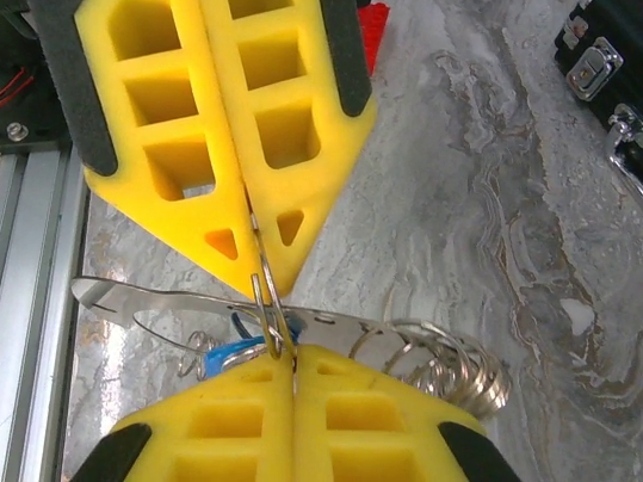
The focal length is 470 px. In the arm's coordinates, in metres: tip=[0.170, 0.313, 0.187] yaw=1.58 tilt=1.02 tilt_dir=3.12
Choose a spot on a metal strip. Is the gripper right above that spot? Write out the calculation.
Metal strip: pixel (2, 411)
Going straight down, the gripper lands at: (281, 449)
Error right in the image ≈ -0.148 m
Error up in the image ≈ 0.020 m
Image right, in the arm's axes = (cos(yaw), sin(yaw)) = (cos(1.58), sin(1.58)) = (-0.009, 1.000)
Image up, in the arm's axes = (-sin(yaw), cos(yaw)) = (-1.000, -0.009)
Move = error right × image right + error up × image up = -0.148 × (-0.009, 1.000) + 0.020 × (-1.000, -0.009) = (-0.019, -0.148) m
Target = tip + move = (0.170, 0.313) + (-0.019, -0.148) = (0.151, 0.165) m
Distance to move = √((-0.019)² + (-0.148)²) = 0.149 m
Lined up (within 0.02 m)? 0.149 ≥ 0.02, so no
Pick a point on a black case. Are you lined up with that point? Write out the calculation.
Black case: pixel (612, 43)
Going straight down, the gripper lands at: (281, 449)
Error right in the image ≈ 0.223 m
Error up in the image ≈ 0.230 m
Image right, in the arm's axes = (cos(yaw), sin(yaw)) = (cos(1.58), sin(1.58)) = (-0.009, 1.000)
Image up, in the arm's axes = (-sin(yaw), cos(yaw)) = (-1.000, -0.009)
Move = error right × image right + error up × image up = 0.223 × (-0.009, 1.000) + 0.230 × (-1.000, -0.009) = (-0.232, 0.221) m
Target = tip + move = (0.170, 0.313) + (-0.232, 0.221) = (-0.062, 0.534) m
Distance to move = √((-0.232)² + 0.221²) = 0.320 m
Lined up (within 0.02 m)? 0.320 ≥ 0.02, so no
